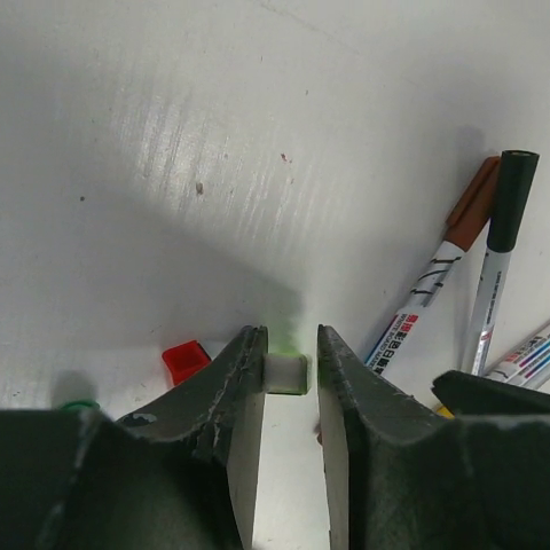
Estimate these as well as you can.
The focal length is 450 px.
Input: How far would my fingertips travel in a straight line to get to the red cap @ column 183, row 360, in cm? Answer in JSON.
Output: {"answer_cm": 3.6}
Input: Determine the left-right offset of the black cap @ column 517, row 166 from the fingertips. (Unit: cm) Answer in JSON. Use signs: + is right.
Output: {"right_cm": 8.0}
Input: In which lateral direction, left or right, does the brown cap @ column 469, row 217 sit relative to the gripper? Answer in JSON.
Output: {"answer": "right"}
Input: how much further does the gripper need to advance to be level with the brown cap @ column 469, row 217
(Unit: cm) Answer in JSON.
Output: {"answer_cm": 5.2}
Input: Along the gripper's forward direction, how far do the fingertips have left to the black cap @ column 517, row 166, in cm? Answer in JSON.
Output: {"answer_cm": 5.2}
